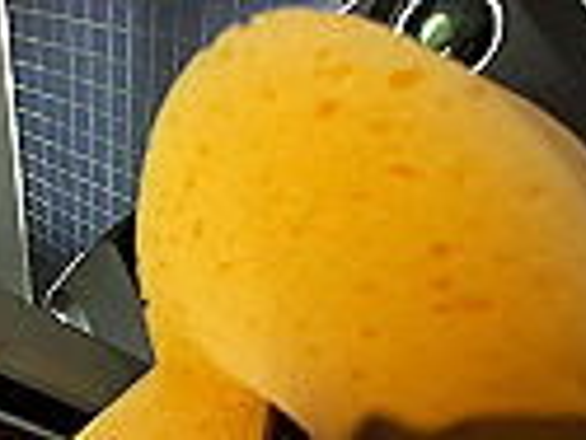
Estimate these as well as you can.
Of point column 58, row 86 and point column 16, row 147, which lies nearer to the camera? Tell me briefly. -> Point column 58, row 86 is closest.
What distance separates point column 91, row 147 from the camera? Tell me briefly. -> The camera is 77.7 cm from point column 91, row 147.
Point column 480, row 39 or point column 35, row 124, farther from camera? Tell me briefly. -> Point column 35, row 124 lies farther out.
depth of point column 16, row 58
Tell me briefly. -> The depth is 79.9 cm.
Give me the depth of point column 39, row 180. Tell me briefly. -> Depth: 88.5 cm.
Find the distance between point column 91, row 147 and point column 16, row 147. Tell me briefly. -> I'd say 27.5 cm.
